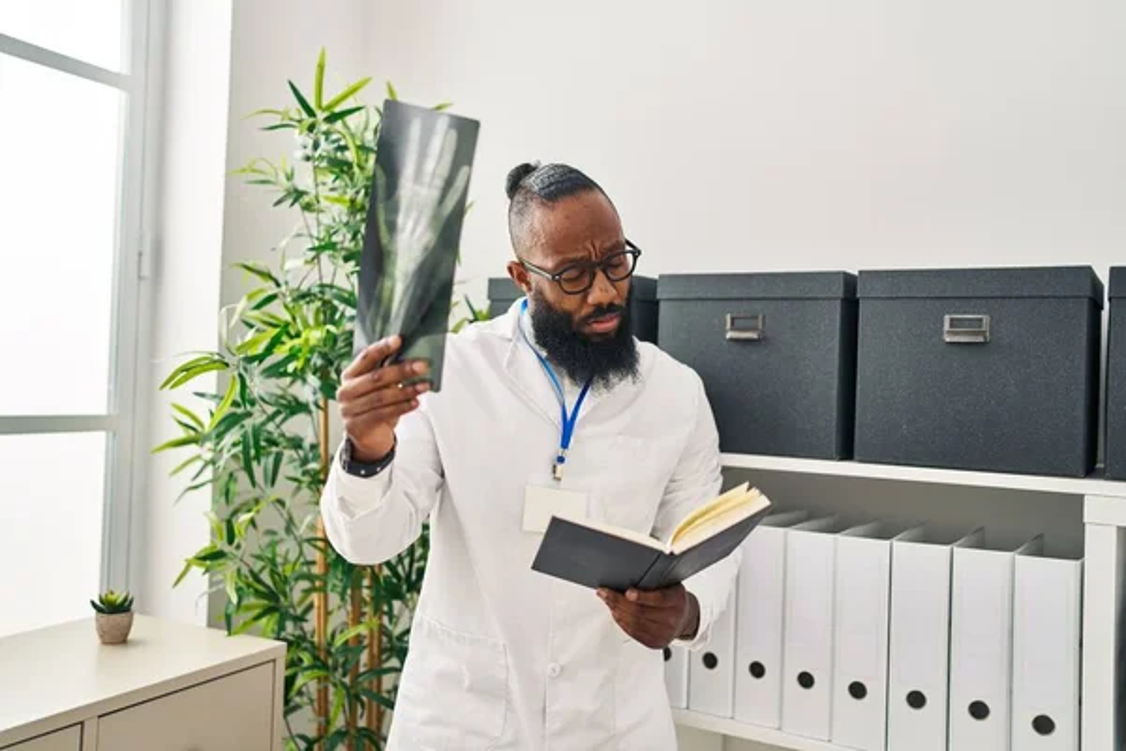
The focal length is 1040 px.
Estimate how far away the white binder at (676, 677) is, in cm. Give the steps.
Edges: (676, 644), (676, 708)
Real size ≈ 12.5 cm
Size in the image = 708 - 644 = 64 px
Depth = focal length × real size / size in the image = 1040 × 12.5 / 64 = 203.1 cm
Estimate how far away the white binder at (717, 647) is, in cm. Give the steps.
Edges: (732, 585), (728, 717)
Real size ≈ 25.2 cm
Size in the image = √((732 - 728)² + (717 - 585)²) = 132 px
Depth = focal length × real size / size in the image = 1040 × 25.2 / 132 = 198.5 cm
